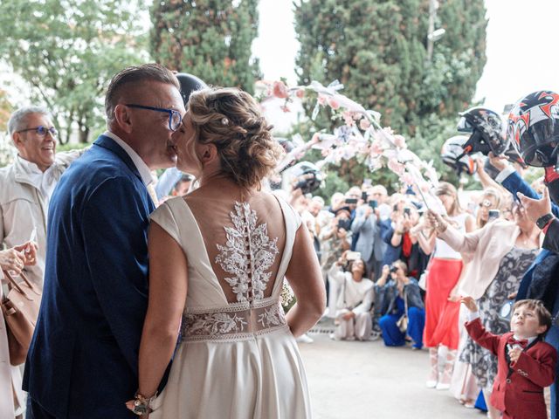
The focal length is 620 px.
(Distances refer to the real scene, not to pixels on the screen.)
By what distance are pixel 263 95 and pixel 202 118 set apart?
4.20 meters

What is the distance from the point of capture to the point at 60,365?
1896mm

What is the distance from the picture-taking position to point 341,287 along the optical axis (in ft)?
28.0

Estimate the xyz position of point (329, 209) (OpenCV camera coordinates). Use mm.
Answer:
(900, 8, 11180)

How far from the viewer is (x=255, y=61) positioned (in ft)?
54.1

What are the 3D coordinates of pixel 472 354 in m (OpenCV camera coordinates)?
(1.53, 1.16, 4.97)

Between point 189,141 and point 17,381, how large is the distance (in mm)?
2040

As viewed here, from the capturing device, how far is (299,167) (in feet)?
24.5

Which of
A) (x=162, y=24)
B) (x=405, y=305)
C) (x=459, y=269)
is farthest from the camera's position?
(x=162, y=24)

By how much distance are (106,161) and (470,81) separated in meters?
16.8

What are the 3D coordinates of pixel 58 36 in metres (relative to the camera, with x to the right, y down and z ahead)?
(-5.98, -4.68, 16.84)

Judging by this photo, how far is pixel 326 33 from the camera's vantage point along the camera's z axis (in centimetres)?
1755

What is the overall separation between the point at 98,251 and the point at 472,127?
3161 millimetres

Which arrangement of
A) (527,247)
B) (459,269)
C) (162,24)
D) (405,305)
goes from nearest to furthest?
1. (527,247)
2. (459,269)
3. (405,305)
4. (162,24)

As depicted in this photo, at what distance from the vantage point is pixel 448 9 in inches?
687

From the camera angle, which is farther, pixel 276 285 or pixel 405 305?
pixel 405 305

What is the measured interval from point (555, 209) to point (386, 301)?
193 inches

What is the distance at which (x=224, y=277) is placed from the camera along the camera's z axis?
1918 millimetres

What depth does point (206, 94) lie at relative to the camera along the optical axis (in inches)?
74.9

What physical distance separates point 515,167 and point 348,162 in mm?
11680

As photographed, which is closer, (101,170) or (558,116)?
(101,170)

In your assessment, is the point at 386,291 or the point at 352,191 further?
the point at 352,191

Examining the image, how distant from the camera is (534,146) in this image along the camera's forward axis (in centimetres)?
292
